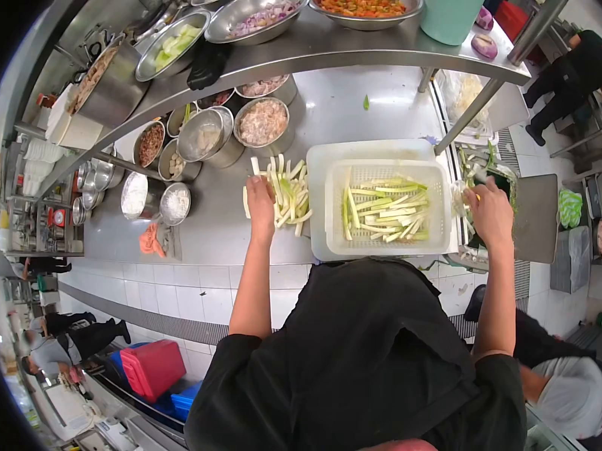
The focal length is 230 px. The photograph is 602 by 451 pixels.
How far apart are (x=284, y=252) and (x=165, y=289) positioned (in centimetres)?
191.1

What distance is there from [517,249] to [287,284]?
1.412 metres

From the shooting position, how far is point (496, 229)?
0.967 feet

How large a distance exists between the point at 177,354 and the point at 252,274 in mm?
2200

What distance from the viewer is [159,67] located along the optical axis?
0.268 meters

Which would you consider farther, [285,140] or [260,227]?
[285,140]

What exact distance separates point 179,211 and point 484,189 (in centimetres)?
95.1

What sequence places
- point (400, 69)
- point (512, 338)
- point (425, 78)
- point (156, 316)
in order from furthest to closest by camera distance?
point (156, 316), point (400, 69), point (425, 78), point (512, 338)

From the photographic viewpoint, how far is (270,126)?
25.02 inches

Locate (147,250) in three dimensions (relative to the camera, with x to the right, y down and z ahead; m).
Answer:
(-0.653, 0.102, 0.812)

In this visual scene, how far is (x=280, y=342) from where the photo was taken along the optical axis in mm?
263

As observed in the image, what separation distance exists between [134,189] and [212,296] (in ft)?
4.315

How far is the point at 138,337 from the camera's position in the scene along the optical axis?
2.017 metres

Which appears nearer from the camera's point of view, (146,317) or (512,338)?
(512,338)

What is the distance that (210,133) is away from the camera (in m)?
0.670

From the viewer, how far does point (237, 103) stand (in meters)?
0.692

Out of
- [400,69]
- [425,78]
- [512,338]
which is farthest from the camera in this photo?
[400,69]

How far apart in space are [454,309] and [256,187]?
66.20 inches

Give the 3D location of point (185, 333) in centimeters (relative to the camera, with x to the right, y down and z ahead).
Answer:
(-118.4, 106.1, 191.6)

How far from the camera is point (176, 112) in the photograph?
2.559 ft

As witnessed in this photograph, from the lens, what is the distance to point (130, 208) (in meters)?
0.792

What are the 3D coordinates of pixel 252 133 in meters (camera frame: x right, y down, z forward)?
(-0.150, -0.278, 0.651)
